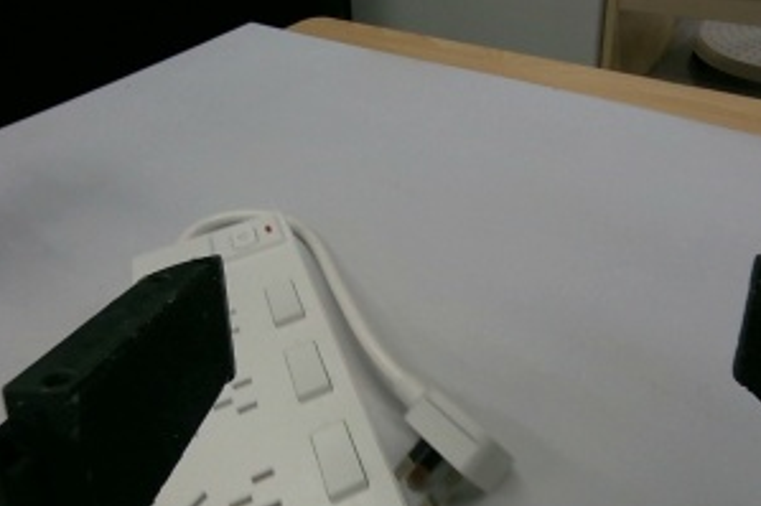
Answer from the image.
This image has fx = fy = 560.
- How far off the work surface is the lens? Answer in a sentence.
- It's 20.6 centimeters up.
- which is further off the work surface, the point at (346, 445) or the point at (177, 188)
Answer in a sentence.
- The point at (346, 445) is higher.
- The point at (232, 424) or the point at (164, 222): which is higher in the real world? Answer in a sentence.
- It's the point at (232, 424).
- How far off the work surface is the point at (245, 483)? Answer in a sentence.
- It's 2.4 centimeters up.
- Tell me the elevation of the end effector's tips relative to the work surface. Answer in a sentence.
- The drop is 12.9 centimeters.
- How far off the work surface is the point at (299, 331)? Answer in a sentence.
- It's 2.4 centimeters up.
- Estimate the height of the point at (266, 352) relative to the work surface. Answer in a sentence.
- It's 2.4 centimeters up.
